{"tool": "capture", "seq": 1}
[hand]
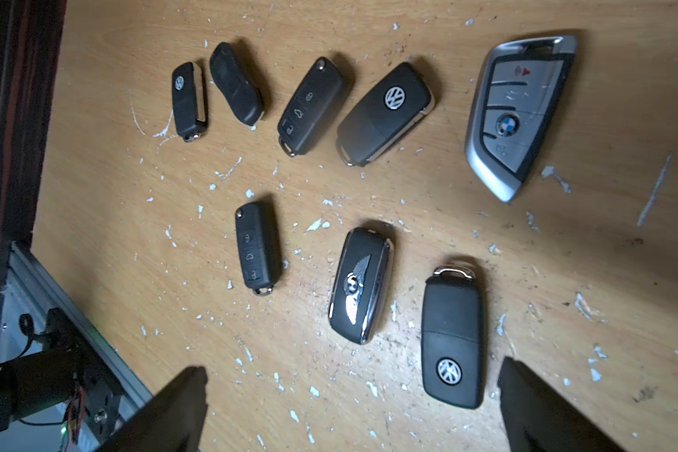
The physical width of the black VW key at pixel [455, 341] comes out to 32mm.
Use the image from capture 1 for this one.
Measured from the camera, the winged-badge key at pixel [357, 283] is 192mm away.
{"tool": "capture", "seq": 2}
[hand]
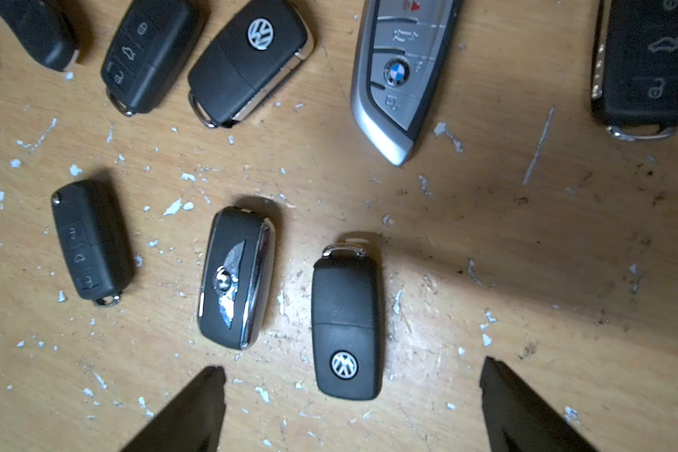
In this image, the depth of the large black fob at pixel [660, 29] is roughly 109mm.
